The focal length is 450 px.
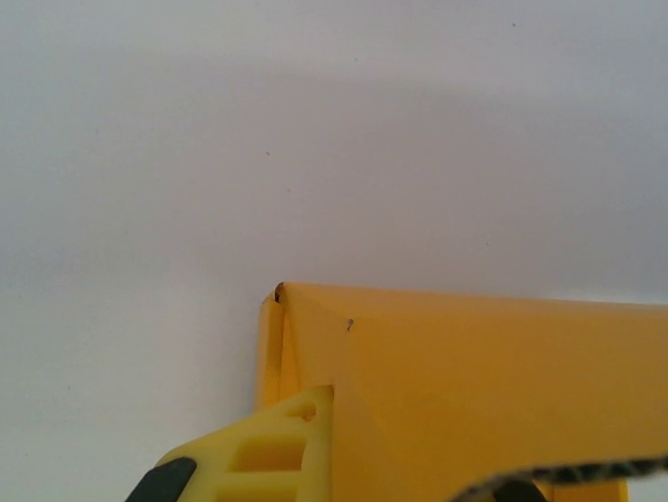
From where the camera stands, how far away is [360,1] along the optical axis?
11.27 inches

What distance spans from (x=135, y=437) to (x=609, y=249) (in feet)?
0.888

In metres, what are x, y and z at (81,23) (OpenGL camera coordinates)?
(-0.142, 0.128, -0.250)

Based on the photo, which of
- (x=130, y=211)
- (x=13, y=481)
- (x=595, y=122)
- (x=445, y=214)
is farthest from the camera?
(x=595, y=122)

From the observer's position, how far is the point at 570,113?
0.289 metres

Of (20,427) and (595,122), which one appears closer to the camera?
(20,427)

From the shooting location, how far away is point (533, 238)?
258mm

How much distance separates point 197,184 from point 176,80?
0.211 ft

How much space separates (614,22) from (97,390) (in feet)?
1.307

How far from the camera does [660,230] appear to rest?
275 millimetres

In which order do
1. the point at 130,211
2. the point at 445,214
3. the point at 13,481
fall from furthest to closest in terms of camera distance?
the point at 445,214
the point at 130,211
the point at 13,481

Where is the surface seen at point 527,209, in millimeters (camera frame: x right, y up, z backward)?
(113, 24, -263)

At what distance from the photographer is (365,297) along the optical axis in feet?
0.726

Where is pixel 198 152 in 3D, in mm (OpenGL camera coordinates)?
(-72, 53, -240)

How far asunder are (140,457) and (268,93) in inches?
7.67

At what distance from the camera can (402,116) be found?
0.876 ft

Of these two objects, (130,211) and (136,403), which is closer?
(136,403)

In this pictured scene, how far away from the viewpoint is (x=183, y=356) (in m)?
0.211

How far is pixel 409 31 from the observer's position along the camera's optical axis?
28.6cm

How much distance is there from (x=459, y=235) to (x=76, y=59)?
231mm

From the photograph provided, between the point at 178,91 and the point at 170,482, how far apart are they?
0.229m

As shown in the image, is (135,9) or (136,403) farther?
(135,9)

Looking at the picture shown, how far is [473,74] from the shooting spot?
0.285 metres
